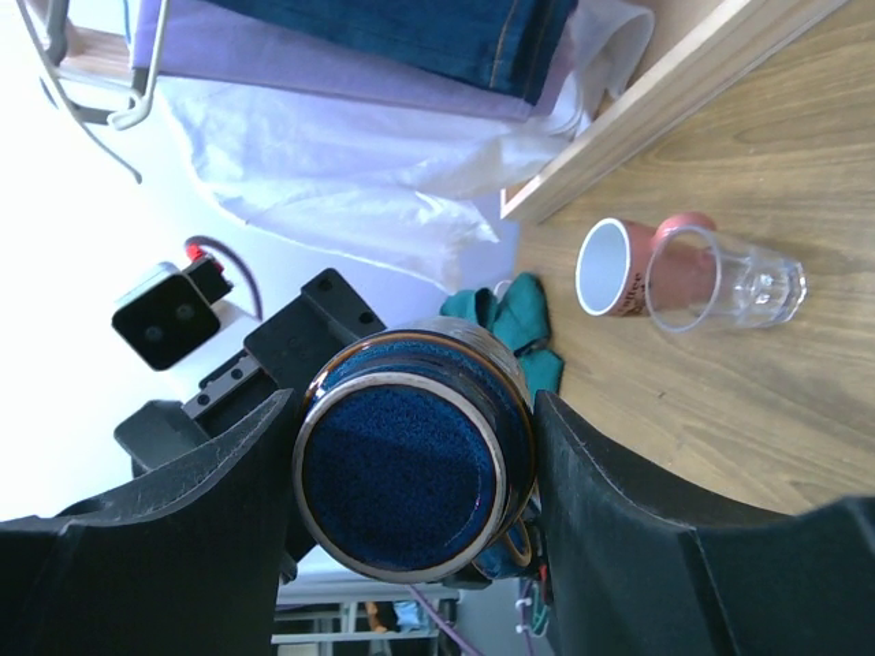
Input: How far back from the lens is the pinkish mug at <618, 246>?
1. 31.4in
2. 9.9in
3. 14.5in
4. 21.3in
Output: 3
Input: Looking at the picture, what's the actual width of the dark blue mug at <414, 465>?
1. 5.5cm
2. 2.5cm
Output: 1
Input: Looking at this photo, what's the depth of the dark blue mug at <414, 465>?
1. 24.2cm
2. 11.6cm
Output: 2
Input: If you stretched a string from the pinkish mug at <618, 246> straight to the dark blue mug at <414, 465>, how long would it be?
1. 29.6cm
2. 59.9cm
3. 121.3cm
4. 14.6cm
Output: 1
